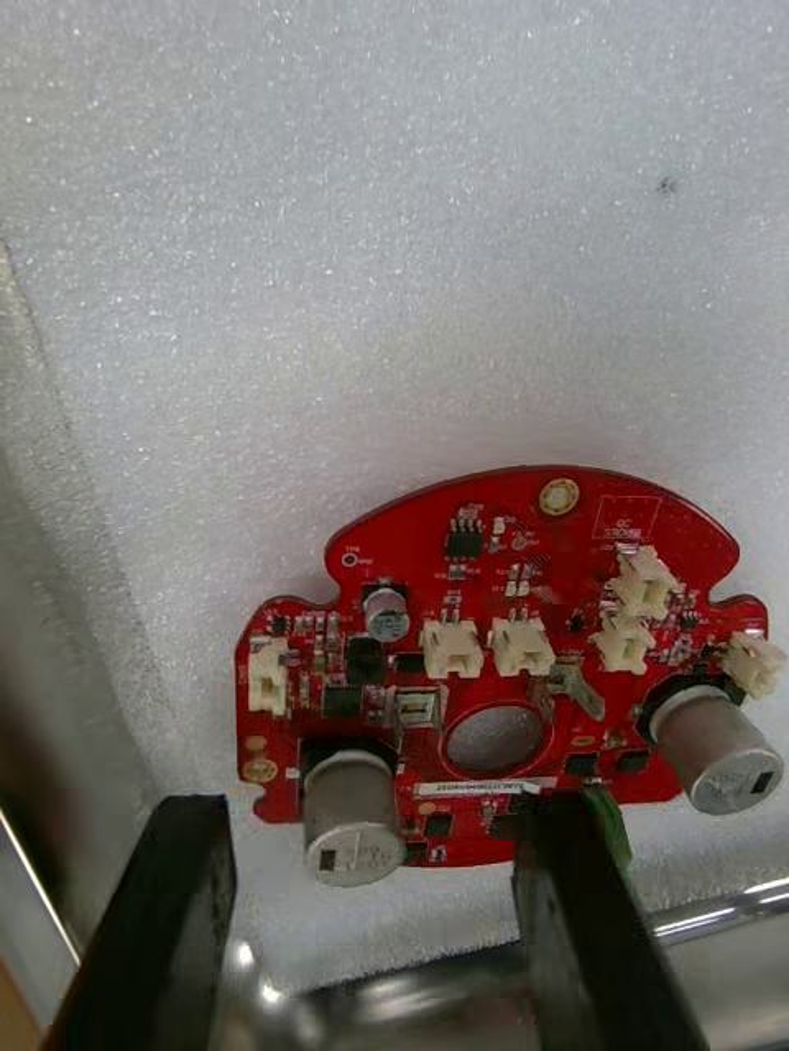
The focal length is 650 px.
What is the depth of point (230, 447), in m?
0.10
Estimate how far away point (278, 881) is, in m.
0.13
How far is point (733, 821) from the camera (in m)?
0.14
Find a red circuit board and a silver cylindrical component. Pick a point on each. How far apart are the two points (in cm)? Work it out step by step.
Red circuit board: pixel (567, 570), depth ≈ 10.1 cm
Silver cylindrical component: pixel (352, 808), depth ≈ 10.2 cm
Offset across the image ≈ 5.1 cm
Depth offset = 10.2 - 10.1 = 0.1 cm
Straight-line distance = sqrt(offset across the image^2 + depth offset^2) = sqrt(5.1^2 + 0.1^2) = 5.1 cm
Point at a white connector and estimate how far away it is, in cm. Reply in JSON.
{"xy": [513, 647], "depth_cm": 10.1}
